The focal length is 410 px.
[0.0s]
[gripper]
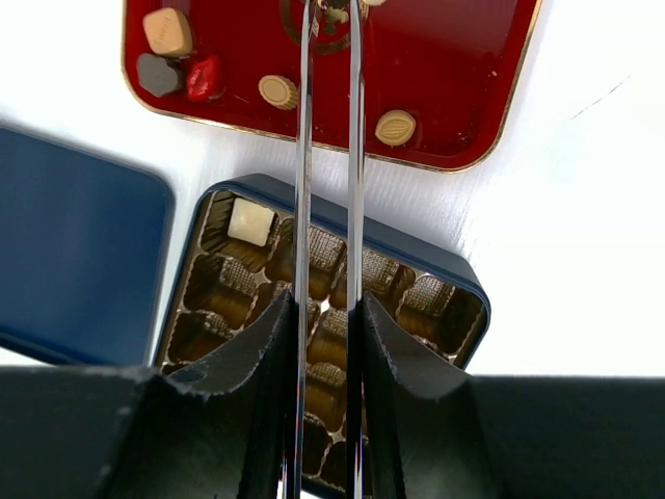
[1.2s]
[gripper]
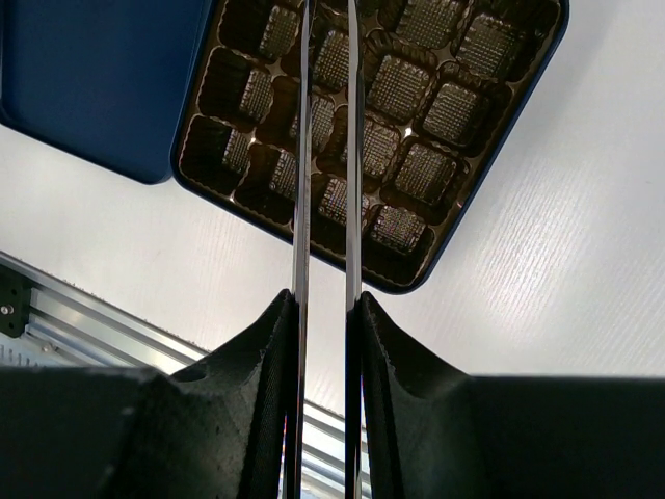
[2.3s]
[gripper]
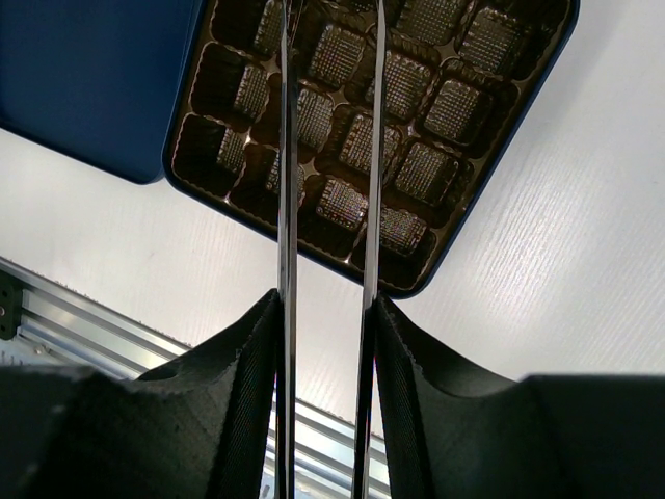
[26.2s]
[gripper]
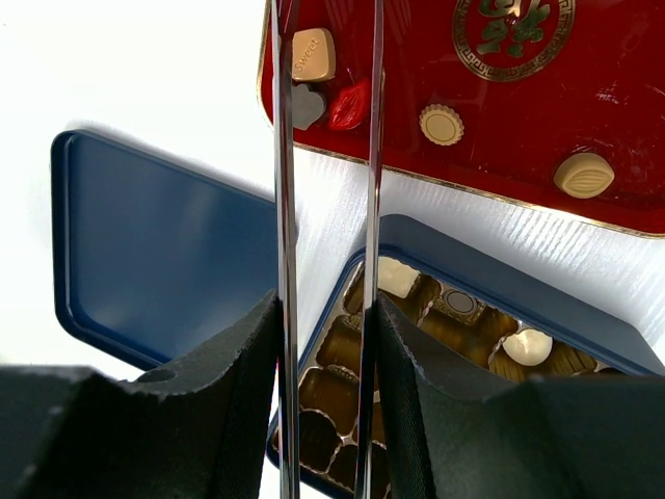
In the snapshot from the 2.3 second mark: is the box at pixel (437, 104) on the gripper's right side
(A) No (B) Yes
B
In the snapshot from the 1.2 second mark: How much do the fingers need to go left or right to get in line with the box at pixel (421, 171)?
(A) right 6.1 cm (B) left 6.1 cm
A
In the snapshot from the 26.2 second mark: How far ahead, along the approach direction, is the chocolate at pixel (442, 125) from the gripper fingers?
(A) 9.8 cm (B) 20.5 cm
A
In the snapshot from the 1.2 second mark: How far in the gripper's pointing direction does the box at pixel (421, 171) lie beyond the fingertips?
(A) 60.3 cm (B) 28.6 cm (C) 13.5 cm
C
